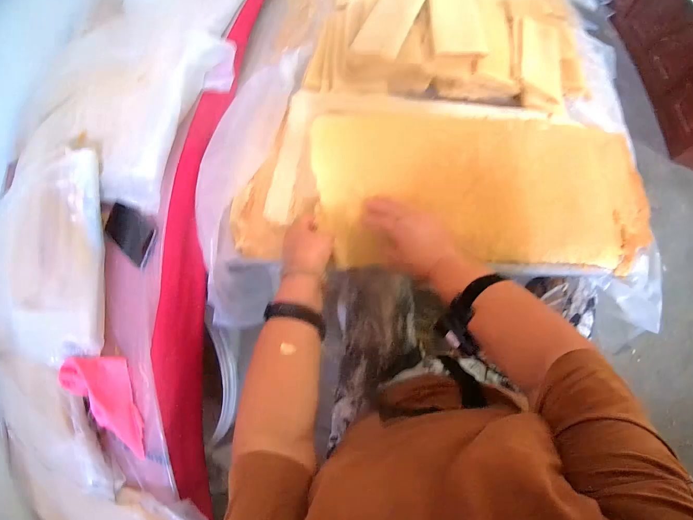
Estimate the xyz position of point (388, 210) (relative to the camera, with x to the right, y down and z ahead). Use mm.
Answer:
(61, -73, 465)

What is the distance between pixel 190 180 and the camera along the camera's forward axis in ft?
1.609

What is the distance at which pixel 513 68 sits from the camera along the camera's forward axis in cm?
45.5

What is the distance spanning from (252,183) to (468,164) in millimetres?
386

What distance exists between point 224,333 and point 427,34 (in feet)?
2.449

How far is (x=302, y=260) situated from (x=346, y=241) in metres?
0.120

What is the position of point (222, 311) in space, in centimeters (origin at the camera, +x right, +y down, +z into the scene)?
(-20.5, 8.1, 49.2)

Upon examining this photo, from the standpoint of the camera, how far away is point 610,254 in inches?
17.58

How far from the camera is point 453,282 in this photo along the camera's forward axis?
0.446 metres

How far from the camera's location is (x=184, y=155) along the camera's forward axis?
49.4 centimetres

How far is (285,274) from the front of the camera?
16.60 inches

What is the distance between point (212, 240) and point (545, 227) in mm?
534

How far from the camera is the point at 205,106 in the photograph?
0.519 meters

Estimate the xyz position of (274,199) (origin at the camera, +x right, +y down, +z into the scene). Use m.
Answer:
(-0.129, -0.107, 0.549)

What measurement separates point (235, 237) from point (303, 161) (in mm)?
182

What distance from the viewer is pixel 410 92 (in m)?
0.550

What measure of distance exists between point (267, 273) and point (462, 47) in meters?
0.544

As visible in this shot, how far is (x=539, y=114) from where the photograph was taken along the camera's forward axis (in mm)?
499
